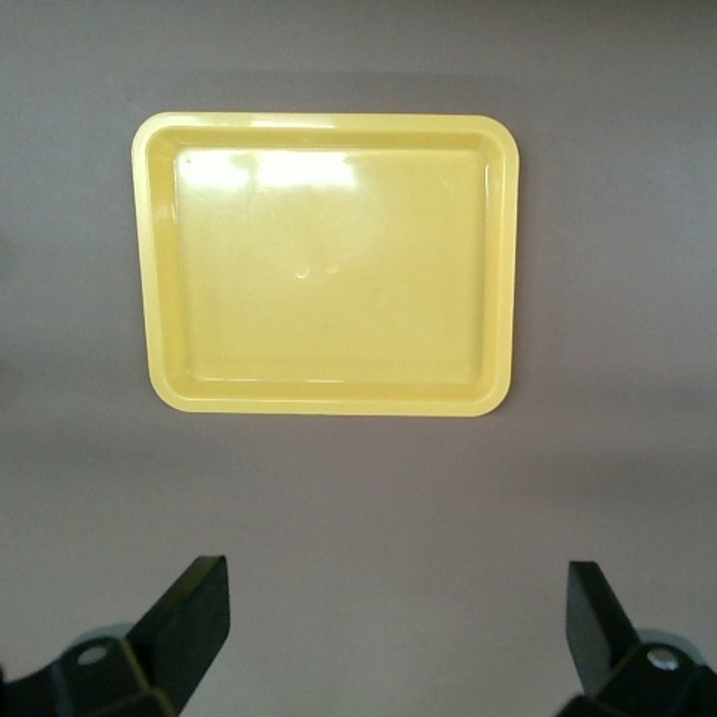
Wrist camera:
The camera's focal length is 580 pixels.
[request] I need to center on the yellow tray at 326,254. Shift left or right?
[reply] left
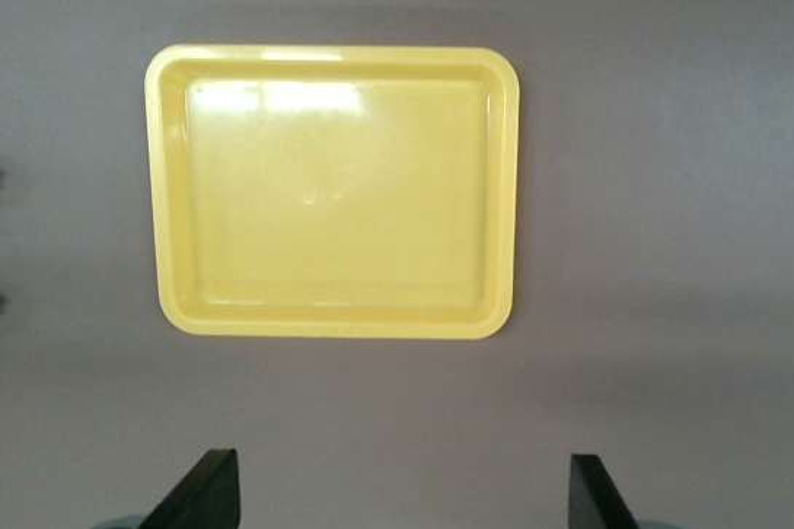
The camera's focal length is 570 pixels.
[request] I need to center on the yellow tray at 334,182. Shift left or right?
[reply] left
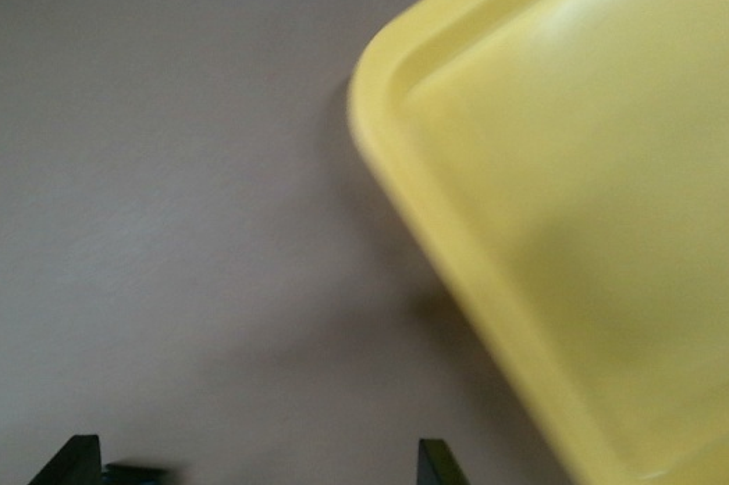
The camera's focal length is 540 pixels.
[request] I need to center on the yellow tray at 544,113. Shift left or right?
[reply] right
